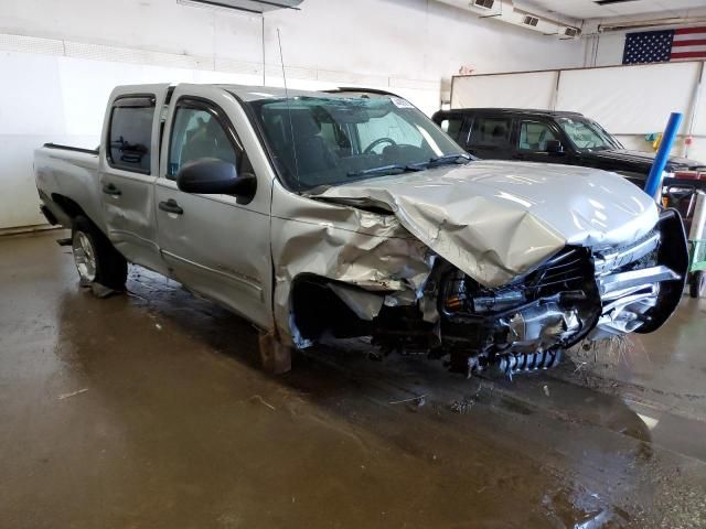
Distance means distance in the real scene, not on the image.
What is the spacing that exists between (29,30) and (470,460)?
7562 mm

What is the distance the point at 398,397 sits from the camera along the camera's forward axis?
3031mm

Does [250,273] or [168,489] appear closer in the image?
[168,489]

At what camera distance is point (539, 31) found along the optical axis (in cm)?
1427

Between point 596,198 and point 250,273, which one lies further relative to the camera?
point 250,273

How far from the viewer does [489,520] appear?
208 centimetres

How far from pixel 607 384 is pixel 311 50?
8.66 m

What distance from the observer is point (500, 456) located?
249 cm

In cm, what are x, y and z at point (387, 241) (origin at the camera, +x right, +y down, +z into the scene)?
(15, -10, 222)

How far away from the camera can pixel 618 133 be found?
10.8 metres

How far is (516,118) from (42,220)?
7106 millimetres

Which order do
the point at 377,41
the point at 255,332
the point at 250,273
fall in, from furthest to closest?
the point at 377,41
the point at 255,332
the point at 250,273

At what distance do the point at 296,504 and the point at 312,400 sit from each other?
84 centimetres

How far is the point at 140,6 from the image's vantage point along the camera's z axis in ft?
25.0

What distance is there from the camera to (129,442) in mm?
2605

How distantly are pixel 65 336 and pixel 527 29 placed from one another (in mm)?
14777

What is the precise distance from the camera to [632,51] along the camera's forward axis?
15.3 meters

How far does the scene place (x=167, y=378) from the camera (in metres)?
3.26

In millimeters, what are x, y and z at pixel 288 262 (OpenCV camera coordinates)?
(-332, -9, 2646)

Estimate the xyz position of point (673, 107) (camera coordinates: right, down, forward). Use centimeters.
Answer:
(618, -303, 993)

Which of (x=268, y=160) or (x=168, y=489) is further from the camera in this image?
(x=268, y=160)

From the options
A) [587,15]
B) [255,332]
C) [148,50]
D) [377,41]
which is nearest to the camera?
[255,332]

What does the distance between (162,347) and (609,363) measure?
3117 mm
